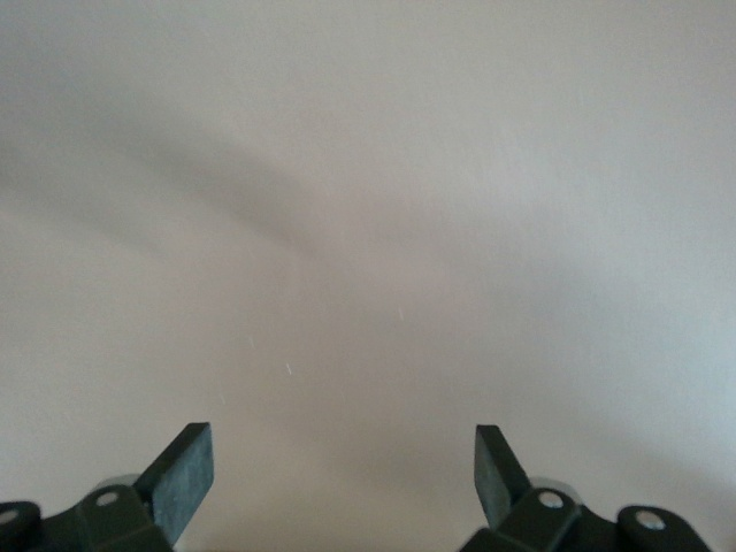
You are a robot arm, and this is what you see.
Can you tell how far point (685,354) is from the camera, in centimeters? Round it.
37 centimeters
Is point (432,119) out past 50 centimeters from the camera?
no
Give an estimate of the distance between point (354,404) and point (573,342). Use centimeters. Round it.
18 centimeters
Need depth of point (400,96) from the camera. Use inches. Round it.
11 inches
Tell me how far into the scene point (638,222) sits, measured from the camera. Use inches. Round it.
13 inches
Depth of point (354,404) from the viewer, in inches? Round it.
14 inches
